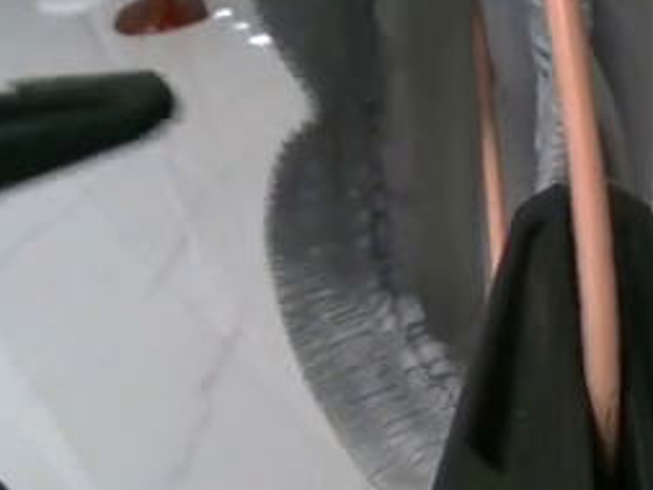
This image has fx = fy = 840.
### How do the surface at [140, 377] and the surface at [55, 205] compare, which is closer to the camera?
the surface at [140, 377]

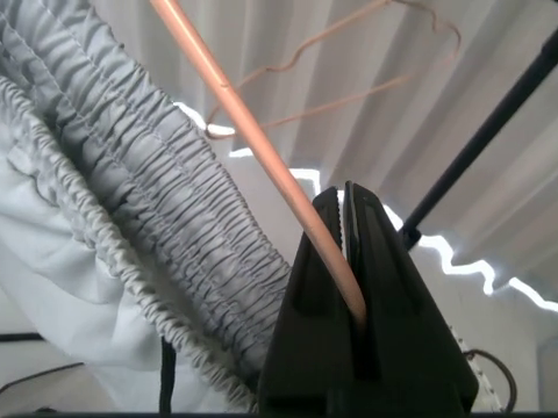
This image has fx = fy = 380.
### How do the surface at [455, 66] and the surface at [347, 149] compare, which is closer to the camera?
the surface at [455, 66]

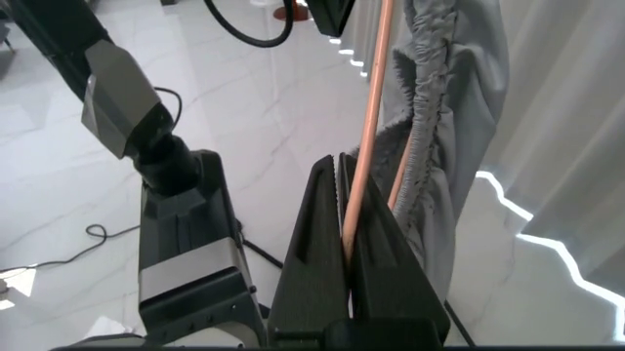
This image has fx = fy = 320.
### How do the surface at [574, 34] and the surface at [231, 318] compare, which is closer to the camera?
the surface at [231, 318]

